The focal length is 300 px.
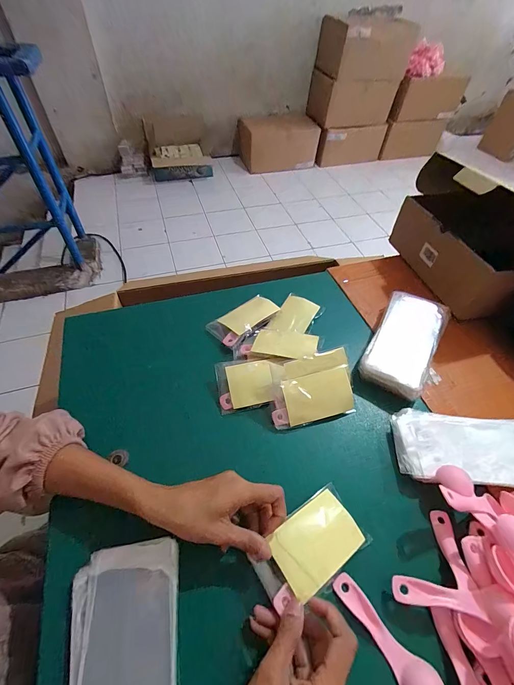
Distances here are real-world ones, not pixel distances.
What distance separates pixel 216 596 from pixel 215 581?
11 mm

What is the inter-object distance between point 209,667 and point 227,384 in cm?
27.0

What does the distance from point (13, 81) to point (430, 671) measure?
77.86 inches

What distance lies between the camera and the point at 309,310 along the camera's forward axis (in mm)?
505

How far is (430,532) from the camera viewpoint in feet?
1.07

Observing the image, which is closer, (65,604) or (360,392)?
(65,604)

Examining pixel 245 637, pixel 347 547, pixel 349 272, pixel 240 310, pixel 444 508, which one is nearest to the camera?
pixel 245 637

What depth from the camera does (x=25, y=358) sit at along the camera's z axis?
1454 millimetres

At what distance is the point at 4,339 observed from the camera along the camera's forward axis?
1424mm

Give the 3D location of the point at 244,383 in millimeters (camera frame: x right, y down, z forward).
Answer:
(-17, 56, 412)

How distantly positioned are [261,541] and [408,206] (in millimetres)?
637

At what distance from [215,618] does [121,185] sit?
8.873ft

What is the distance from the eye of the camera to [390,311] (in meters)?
0.49

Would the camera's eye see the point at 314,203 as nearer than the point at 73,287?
No

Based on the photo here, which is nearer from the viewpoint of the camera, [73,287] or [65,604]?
[65,604]

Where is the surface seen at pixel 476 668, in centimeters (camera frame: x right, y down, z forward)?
(19.0, 28.4, 26.0)

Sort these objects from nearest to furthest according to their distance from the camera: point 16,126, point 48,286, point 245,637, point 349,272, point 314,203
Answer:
point 245,637, point 349,272, point 16,126, point 48,286, point 314,203

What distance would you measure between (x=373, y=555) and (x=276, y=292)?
1.359 ft

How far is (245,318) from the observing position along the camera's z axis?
0.48m

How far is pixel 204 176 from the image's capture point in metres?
2.38

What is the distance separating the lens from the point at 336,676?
21.6 cm

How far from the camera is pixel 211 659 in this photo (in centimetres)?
25.9

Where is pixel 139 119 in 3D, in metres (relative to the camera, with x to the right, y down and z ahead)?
(-0.854, -1.632, 2.184)
